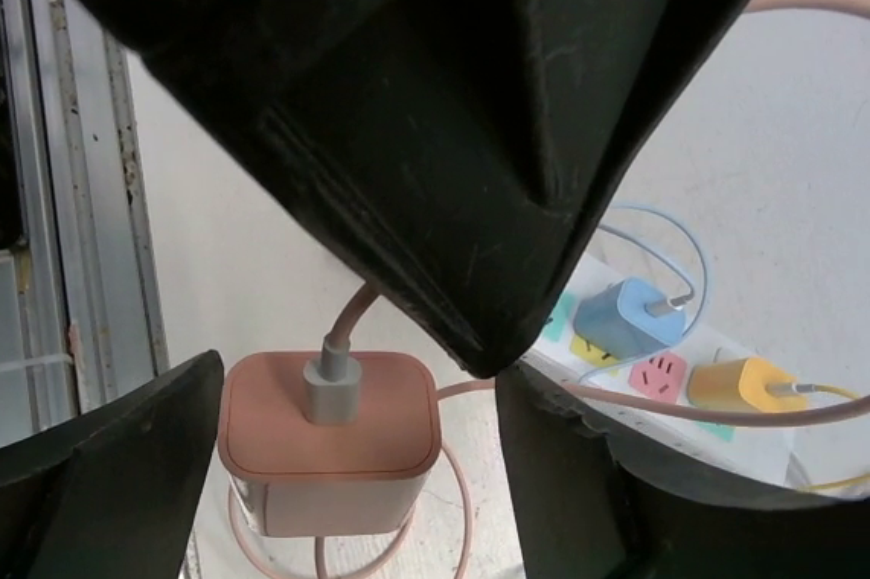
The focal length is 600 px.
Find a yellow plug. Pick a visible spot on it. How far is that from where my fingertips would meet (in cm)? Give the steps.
Where the fingertips would meet: pixel (357, 369), depth: about 14.9 cm
Yellow plug: pixel (722, 386), depth: about 33.8 cm
Ahead = object depth - fingertip depth = 33.8 - 14.9 = 18.9 cm
Right of the fingertips: about 20.0 cm
Down from the fingertips: about 3.1 cm
Straight-line distance = sqrt(ahead^2 + right^2 + down^2) = sqrt(18.9^2 + 20.0^2 + 3.1^2) = 27.7 cm
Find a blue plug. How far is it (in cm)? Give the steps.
Pixel: (628, 320)
Edge pixels: (593, 297), (671, 345)
Span in the image = sqrt((671 - 593)^2 + (345 - 297)^2) = 92 px
Real span: about 4.8 cm
Depth = focal length * real span / span in the image = 600 * 4.8 / 92 = 31.3 cm
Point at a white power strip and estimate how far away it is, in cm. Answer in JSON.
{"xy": [753, 453], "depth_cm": 36.4}
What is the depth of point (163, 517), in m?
0.11
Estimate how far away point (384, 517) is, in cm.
12.6
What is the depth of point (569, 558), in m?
0.10
